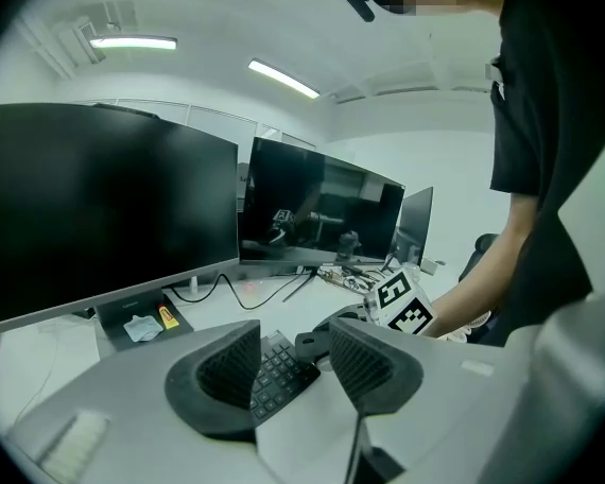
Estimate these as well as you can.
[request] how far is it the surface at column 372, row 99 to the keyboard at column 275, row 373
In cm, please.
[reply] 426.9
[request] Tell me how much more distant the surface at column 251, row 193 is than the keyboard at column 275, row 373. In cm, please.
[reply] 17.1
[request] Let me check the distance from the surface at column 273, row 118 to the surface at column 325, row 246. In cm, please.
[reply] 323.8
[request] depth from camera for the surface at column 325, row 246
In cm, please.
[reply] 55.4
[request] How far from the surface at column 225, row 109 is the surface at column 269, row 299 (cm)?
[reply] 314.6
[request] Along the viewing direction, how far away is the surface at column 372, row 99 (cm)?
[reply] 255.3
[request] How far is the surface at column 225, row 109 from me, looking through this camera (cm)?
[reply] 208.3
